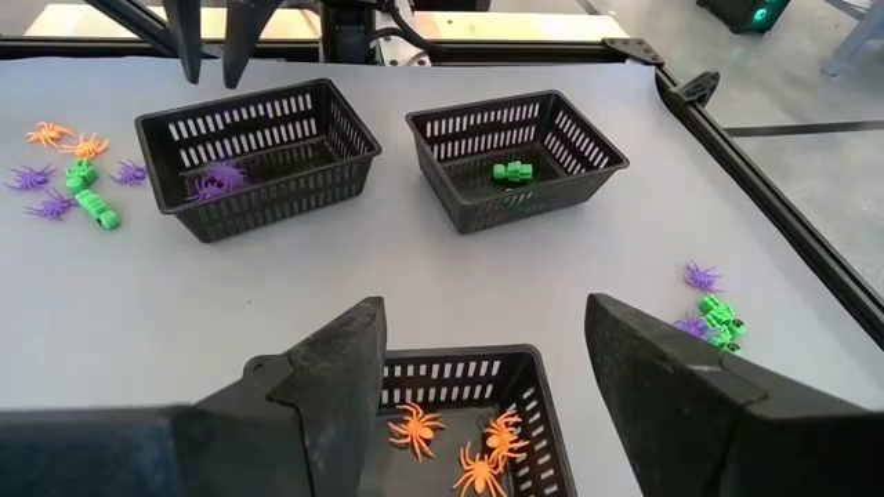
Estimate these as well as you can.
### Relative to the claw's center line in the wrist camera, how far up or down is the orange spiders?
It's 13.6 cm down.

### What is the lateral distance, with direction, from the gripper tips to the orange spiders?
I'd say 2.6 cm to the left.

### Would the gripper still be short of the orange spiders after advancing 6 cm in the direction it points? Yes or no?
Yes.

